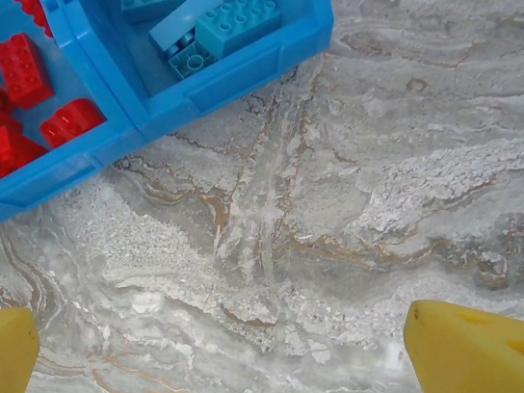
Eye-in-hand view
A person stands in front of the camera, facing it. Which of their hands, left or right, is farther from the blue bin at pixel x=101, y=58?
(A) left
(B) right

(A) left

Moving the light blue brick at pixel x=170, y=34 which way, right or left, would make it more off-centre in the picture?
(A) right
(B) left

(B) left

The blue bin at pixel x=101, y=58 gets reached by a sideways scan starting at the image centre if the scan goes which way, left or right?
(A) right
(B) left

(B) left

